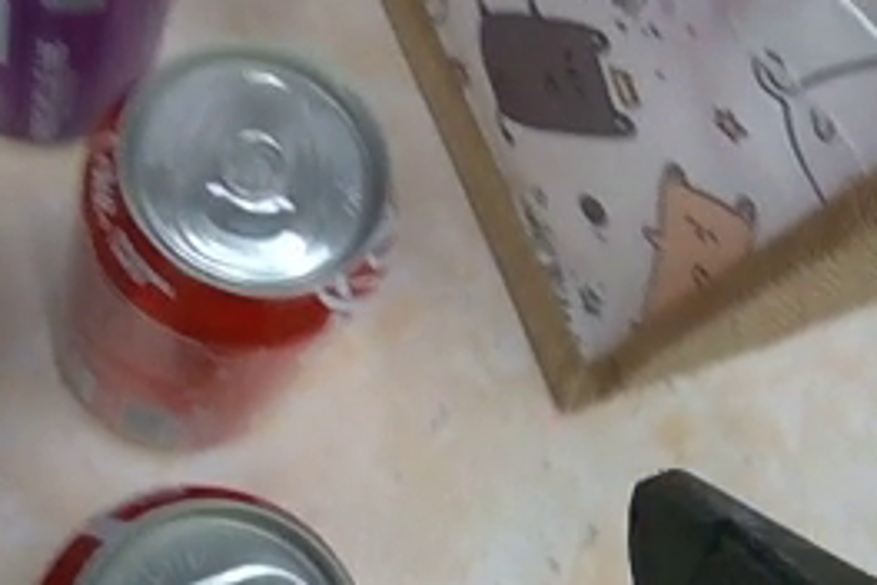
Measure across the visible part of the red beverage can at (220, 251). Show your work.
Real size ≈ 5.8 cm
Edge pixels: (95, 138), (317, 339)
Apparent size = √((317 − 95)² + (339 − 138)²) = 299 px
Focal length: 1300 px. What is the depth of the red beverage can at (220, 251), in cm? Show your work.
Depth = focal length × real size ÷ apparent size = 1300 × 5.8 ÷ 299 = 25.2 cm
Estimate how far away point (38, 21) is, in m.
0.298
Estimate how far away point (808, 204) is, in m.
0.273
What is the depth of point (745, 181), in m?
0.289
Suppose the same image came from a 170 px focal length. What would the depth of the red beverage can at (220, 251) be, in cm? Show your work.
Depth = focal length × real size ÷ apparent size = 170 × 5.8 ÷ 299 = 3.3 cm
